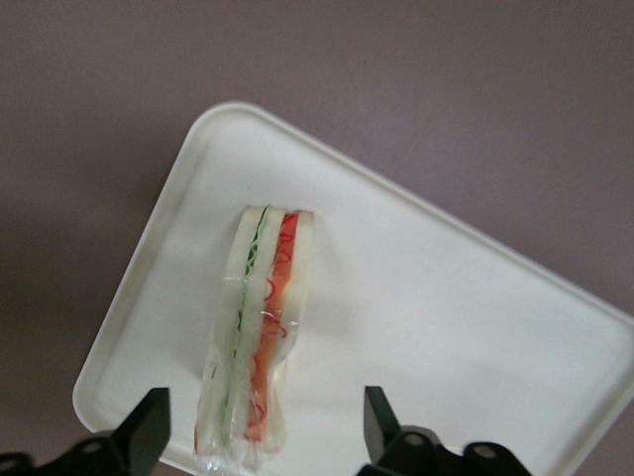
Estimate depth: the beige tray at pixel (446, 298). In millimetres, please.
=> 285
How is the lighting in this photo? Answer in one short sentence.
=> The lighting is dim and soft, with darker shading toward the left side.
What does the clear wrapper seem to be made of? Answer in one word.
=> Plastic
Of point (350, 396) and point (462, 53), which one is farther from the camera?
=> point (350, 396)
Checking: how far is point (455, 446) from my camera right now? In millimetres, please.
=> 311
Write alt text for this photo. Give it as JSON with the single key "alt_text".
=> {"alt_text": "A wrapped sandwich with green and orange-red fillings on a white tray, with two black gripper fingers at the bottom edge."}
